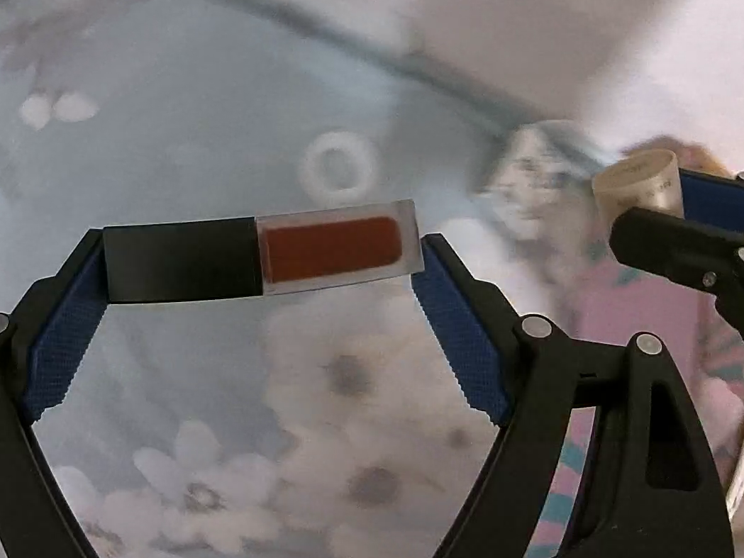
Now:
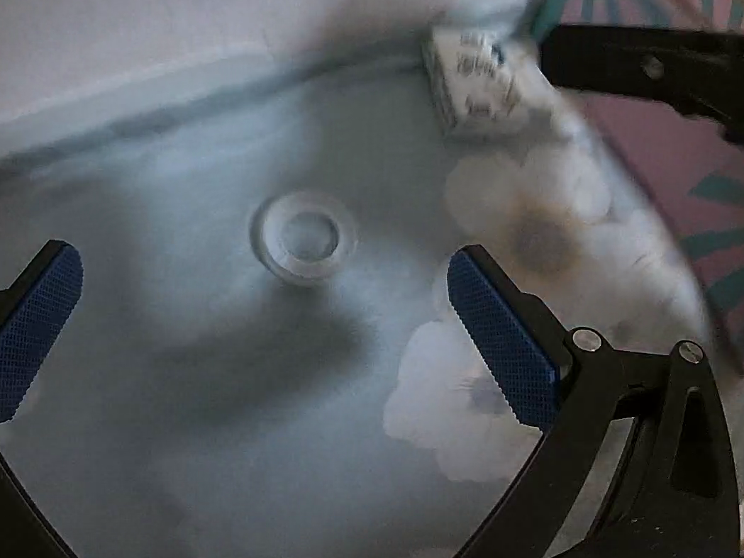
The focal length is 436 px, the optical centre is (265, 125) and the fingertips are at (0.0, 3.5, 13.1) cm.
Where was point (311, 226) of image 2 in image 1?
[345, 164]
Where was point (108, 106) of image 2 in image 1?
out of view
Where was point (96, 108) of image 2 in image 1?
out of view
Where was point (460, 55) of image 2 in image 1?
[528, 155]
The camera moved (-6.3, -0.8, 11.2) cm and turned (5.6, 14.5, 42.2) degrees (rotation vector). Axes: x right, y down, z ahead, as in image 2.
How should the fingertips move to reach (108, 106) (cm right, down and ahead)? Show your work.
Same point in image 1: out of view, so can't triangulate
Estimated depth ≈ 18.4 cm
Right of the camera ≈ -7.0 cm
Down from the camera ≈ -0.8 cm
From the fingertips = (right, down, depth) - fingertips = (-7.0, -0.8, 18.4) - (0.0, 3.5, 13.1) = (-7.0, -4.3, 5.3) cm
If I closed now, would that point be between the fingertips? no
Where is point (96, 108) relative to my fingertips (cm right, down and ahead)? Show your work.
Same point in image 1: out of view, so can't triangulate
Estimated depth ≈ 18.2 cm
Right of the camera ≈ -7.5 cm
Down from the camera ≈ -0.8 cm
From the fingertips = (right, down, depth) - fingertips = (-7.5, -0.8, 18.2) - (0.0, 3.5, 13.1) = (-7.5, -4.3, 5.1) cm
If I closed now, would that point be between the fingertips? no
